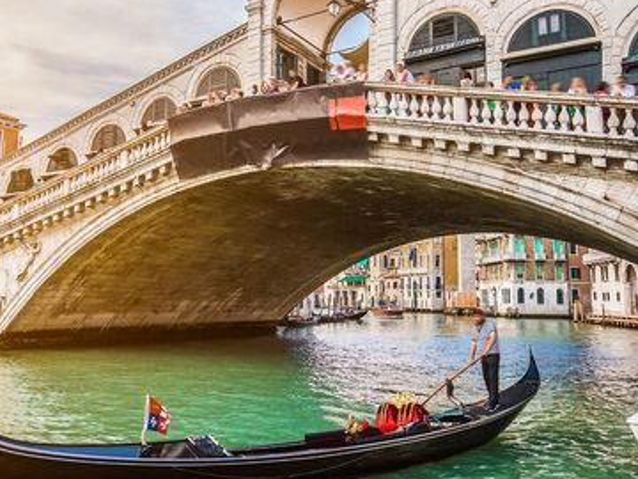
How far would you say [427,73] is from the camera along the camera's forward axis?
584 inches

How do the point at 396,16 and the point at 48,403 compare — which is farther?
the point at 396,16

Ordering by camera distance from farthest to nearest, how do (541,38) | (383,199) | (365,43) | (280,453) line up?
(365,43) → (383,199) → (541,38) → (280,453)

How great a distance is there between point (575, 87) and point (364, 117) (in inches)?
153

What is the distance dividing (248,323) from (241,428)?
19.9 metres

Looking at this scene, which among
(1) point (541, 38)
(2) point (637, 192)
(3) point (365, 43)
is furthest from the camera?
(3) point (365, 43)

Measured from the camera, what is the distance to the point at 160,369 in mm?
15367

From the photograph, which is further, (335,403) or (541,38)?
(541,38)

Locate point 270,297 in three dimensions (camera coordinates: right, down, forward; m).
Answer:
(-2.24, 2.57, 28.08)

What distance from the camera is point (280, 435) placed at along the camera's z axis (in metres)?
8.79

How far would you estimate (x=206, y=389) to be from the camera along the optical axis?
1265cm

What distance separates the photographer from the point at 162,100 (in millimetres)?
20512

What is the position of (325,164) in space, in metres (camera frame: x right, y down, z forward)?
(0.12, -1.64, 13.24)

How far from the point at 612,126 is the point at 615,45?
383 cm

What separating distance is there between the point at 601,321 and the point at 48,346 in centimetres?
3773

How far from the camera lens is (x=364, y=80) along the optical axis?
12624 millimetres

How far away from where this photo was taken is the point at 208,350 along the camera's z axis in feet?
67.9

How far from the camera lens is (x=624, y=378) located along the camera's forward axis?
15433 millimetres

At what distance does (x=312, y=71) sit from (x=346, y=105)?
782 cm

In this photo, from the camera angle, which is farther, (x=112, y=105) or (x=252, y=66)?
(x=112, y=105)

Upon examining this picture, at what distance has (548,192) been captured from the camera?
35.3ft

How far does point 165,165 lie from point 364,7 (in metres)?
7.86

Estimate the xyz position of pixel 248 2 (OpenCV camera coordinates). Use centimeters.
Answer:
(-207, -695, 1767)
